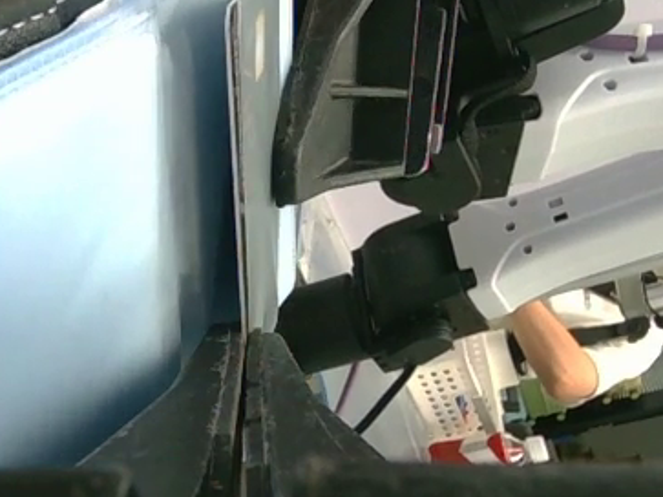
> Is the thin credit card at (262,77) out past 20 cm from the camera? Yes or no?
no
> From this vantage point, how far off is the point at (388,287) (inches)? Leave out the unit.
20.4
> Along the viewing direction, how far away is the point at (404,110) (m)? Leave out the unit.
0.230
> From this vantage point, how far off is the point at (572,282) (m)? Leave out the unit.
0.502
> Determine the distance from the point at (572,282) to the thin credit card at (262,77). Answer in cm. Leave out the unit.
38.8
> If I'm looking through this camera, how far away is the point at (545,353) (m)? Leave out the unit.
1.541
